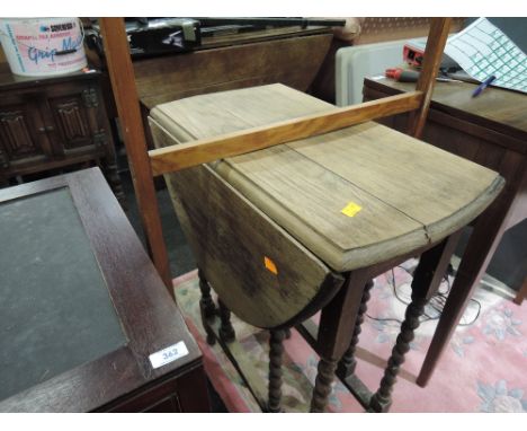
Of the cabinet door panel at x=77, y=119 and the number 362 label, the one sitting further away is the cabinet door panel.
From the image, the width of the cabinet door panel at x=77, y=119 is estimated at 0.2 m.
